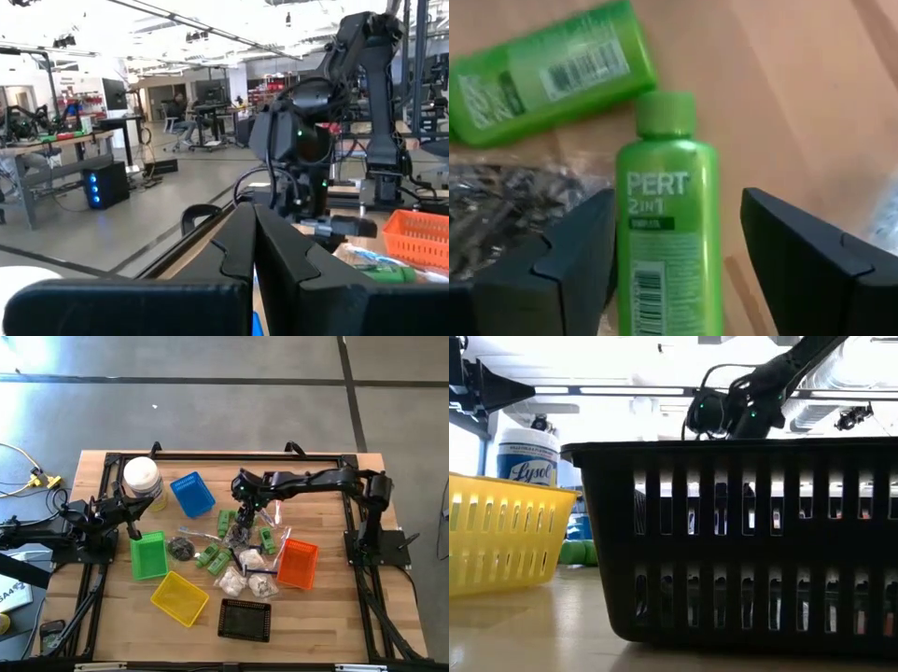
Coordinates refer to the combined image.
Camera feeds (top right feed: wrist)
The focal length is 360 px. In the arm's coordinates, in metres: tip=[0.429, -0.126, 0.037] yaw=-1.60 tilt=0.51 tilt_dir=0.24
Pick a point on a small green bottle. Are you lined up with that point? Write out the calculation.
Small green bottle: pixel (665, 239)
Going straight down, the gripper lands at: (684, 200)
Gap right in the picture ~ -0.006 m
Gap up in the picture ~ -0.012 m
Picture right, in the arm's axes = (cos(yaw), sin(yaw)) = (cos(-1.60), sin(-1.60)) = (-0.029, -1.000)
Picture up, in the arm's axes = (-sin(yaw), cos(yaw)) = (1.000, -0.029)
Move = gap right * picture right + gap up * picture up = -0.006 * (-0.029, -1.000) + (-0.012) * (1.000, -0.029) = (-0.012, 0.006) m
Target = tip + move = (0.429, -0.126) + (-0.012, 0.006) = (0.417, -0.120) m
Length of the move = sqrt((-0.012)**2 + 0.006**2) = 0.013 m
Lined up (within 0.02 m)? 0.013 < 0.02, so yes
